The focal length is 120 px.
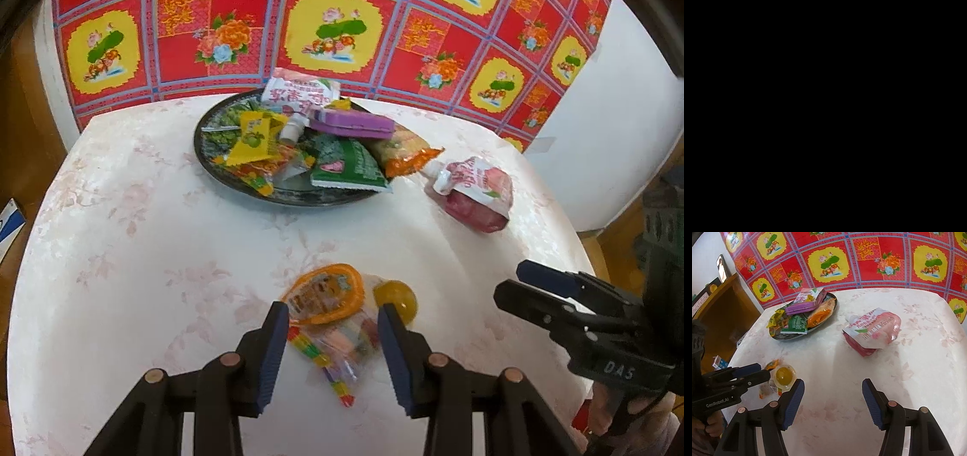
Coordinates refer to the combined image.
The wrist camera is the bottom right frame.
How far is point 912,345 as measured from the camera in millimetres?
141

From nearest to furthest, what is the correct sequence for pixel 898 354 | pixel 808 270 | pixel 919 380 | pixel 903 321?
pixel 919 380 < pixel 898 354 < pixel 903 321 < pixel 808 270

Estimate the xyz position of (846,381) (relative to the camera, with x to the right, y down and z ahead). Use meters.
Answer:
(0.022, 0.048, 0.146)

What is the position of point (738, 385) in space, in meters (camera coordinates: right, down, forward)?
(-0.115, 0.049, 0.108)

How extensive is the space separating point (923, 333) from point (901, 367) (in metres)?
0.07

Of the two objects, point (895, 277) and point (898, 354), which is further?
point (895, 277)

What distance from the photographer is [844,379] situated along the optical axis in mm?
148

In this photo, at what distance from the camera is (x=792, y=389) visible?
0.10 m

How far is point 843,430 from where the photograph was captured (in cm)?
10.7

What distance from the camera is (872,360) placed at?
152mm

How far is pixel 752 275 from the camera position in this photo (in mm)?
338

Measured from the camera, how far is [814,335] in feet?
0.72

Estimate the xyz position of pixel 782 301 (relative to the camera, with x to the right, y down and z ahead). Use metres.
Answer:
(-0.193, -0.173, 0.426)

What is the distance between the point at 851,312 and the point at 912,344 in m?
0.13

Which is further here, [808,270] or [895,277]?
[808,270]

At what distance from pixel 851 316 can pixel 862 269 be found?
0.529 feet

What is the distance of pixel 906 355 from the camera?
13.7 centimetres

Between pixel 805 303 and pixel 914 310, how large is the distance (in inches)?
8.24

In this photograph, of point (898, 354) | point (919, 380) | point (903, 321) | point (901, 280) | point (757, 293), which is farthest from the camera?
point (757, 293)

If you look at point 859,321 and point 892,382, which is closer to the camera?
point 892,382

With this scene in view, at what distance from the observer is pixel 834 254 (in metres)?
0.25

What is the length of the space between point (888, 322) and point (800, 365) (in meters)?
0.15

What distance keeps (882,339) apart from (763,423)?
0.464ft
